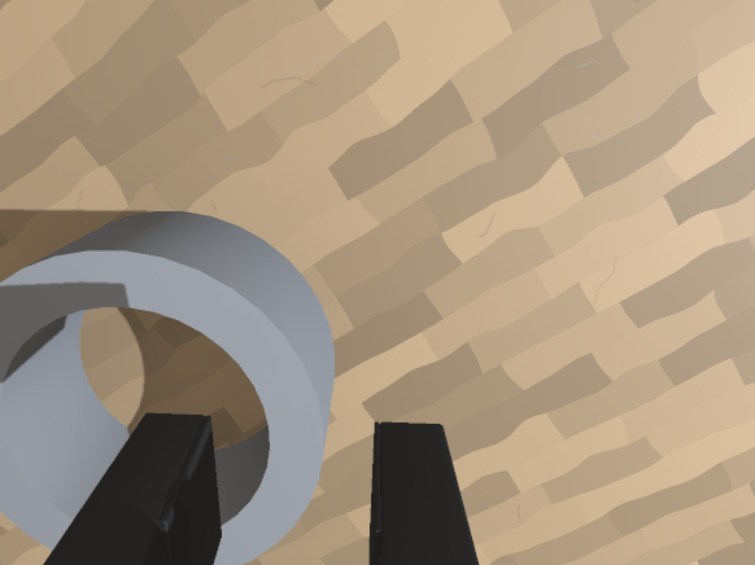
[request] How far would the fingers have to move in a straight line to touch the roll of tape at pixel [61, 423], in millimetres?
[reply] 134 millimetres
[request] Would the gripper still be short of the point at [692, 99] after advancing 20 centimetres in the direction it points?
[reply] no
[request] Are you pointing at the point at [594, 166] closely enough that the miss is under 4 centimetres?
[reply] no
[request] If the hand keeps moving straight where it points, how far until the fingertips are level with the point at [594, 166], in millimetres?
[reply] 112 millimetres
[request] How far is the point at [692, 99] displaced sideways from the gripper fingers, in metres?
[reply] 0.103 metres right
